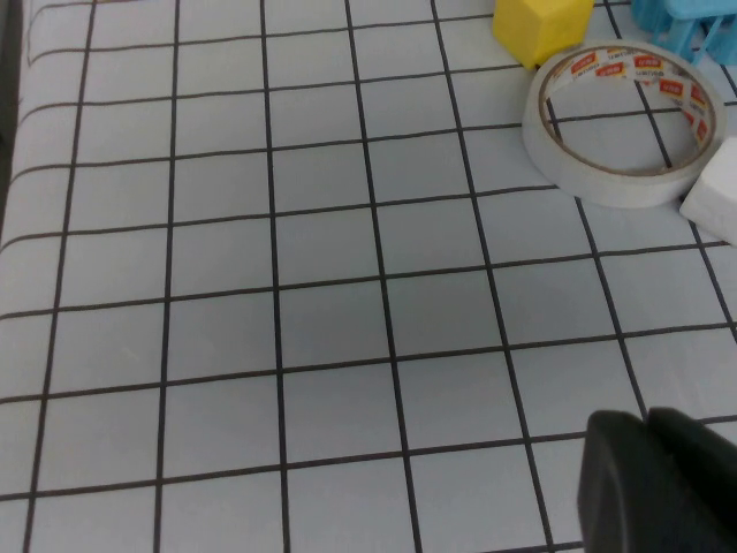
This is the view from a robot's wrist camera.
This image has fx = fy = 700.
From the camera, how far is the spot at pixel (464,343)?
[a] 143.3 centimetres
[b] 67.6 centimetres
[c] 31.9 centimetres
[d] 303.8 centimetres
c
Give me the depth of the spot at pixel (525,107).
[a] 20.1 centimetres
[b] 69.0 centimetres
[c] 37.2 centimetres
c
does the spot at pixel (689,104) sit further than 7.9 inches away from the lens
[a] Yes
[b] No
a
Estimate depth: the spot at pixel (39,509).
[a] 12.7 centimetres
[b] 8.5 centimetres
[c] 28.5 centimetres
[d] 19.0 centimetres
c
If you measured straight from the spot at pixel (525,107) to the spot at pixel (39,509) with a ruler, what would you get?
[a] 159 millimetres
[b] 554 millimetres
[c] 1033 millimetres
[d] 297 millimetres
d
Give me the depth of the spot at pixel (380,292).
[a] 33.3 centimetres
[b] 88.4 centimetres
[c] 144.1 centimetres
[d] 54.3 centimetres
a
